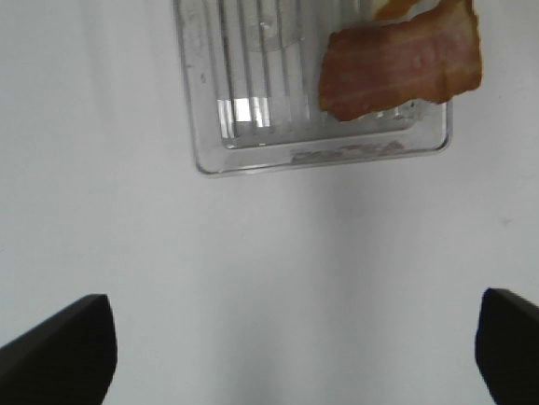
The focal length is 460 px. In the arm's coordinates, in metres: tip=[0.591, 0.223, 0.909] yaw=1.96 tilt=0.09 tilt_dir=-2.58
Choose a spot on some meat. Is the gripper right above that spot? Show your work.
Meat: pixel (426, 58)
Where the gripper would land: (295, 175)
Gap right in the picture ~ 0.070 m
Gap up in the picture ~ 0.072 m
Picture right, in the arm's axes = (cos(yaw), sin(yaw)) = (cos(1.96), sin(1.96)) = (-0.379, 0.925)
Picture up, in the arm's axes = (-sin(yaw), cos(yaw)) = (-0.925, -0.379)
Move = gap right * picture right + gap up * picture up = 0.070 * (-0.379, 0.925) + 0.072 * (-0.925, -0.379) = (-0.093, 0.037) m
New position = tip + move = (0.591, 0.223) + (-0.093, 0.037) = (0.498, 0.260) m
Distance to move = sqrt((-0.093)**2 + 0.037**2) = 0.100 m
Lined up (within 0.02 m)? 0.100 >= 0.02, so no
